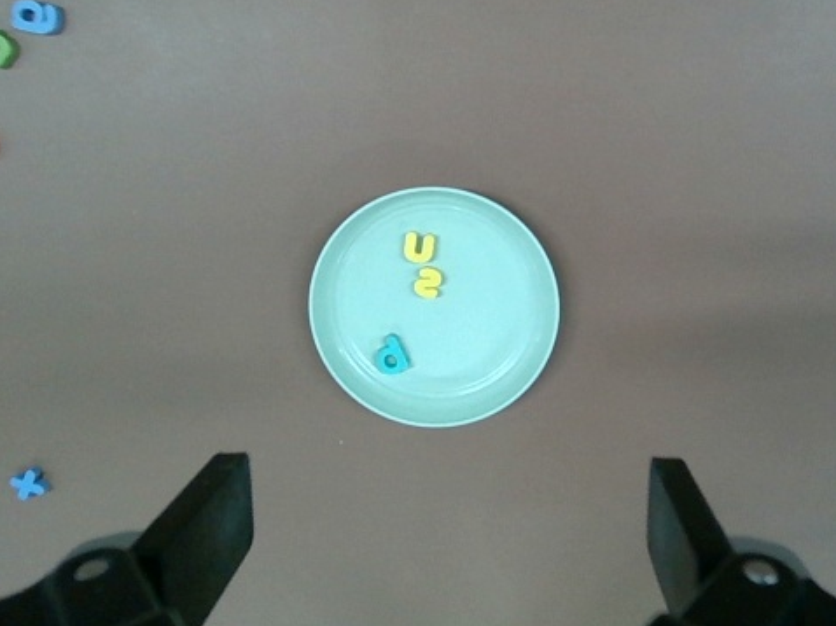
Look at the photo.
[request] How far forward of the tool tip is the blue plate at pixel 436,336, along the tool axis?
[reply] around 15.4 inches
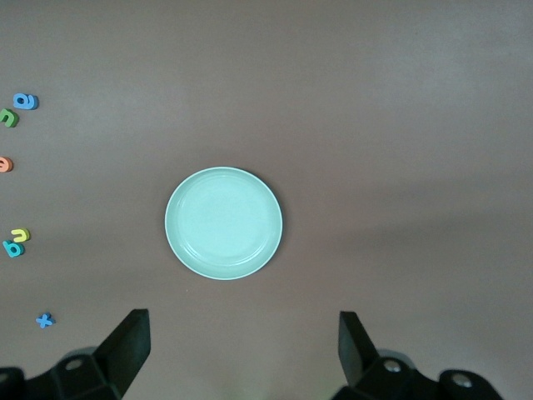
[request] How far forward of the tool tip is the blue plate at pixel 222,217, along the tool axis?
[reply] around 15.8 inches
